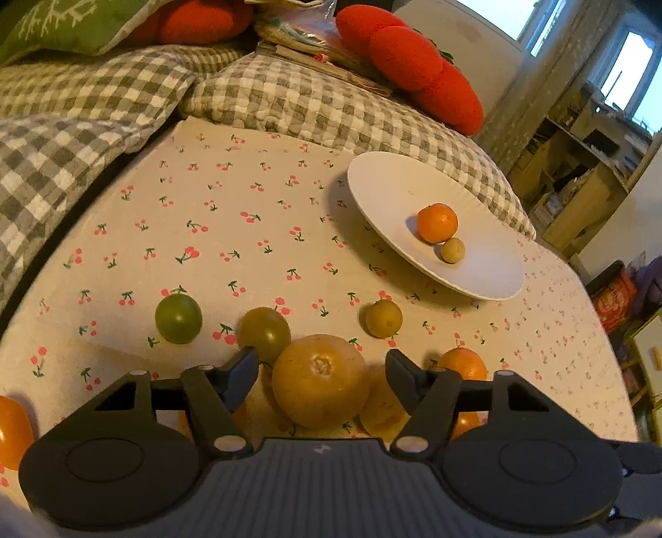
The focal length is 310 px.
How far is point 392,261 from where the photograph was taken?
0.896 feet

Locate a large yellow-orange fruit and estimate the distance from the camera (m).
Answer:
(321, 381), 0.140 m

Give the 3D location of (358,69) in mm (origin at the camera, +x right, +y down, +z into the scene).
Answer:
(73, -416, 493)

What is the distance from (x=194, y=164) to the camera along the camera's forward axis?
0.268 meters

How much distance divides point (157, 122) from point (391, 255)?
263 millimetres

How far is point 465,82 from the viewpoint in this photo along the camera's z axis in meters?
0.437

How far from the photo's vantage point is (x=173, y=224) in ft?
0.704

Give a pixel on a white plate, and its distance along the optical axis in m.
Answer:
(397, 186), 0.326 m

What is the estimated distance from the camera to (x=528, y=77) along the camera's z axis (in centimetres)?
145.6

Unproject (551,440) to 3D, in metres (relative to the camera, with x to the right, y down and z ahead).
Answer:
(0.054, 0.037, 0.050)

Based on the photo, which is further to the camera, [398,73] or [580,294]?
[580,294]

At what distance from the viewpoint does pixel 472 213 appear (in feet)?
1.116

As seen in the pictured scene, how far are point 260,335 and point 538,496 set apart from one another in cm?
14.8

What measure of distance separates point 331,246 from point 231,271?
0.294ft

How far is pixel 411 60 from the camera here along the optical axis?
38.1 cm

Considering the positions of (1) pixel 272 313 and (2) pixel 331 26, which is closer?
(1) pixel 272 313

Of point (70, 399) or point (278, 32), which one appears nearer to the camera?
point (70, 399)

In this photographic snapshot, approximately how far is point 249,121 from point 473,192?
1.119 feet

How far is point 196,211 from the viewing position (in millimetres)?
231
